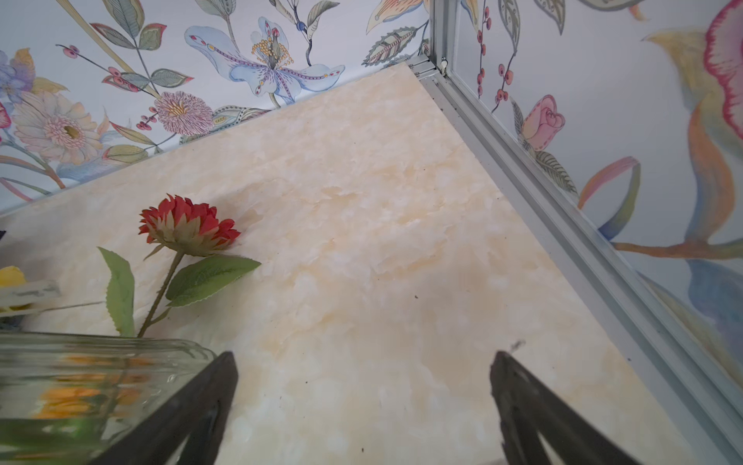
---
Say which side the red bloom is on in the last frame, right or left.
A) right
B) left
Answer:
B) left
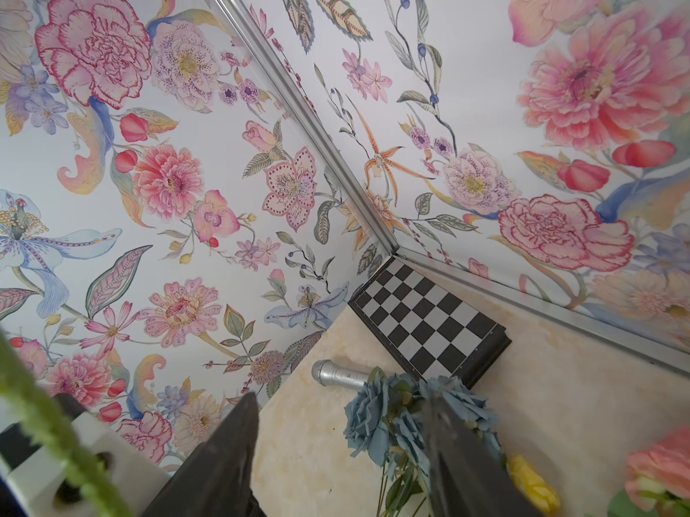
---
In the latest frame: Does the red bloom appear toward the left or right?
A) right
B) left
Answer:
A) right
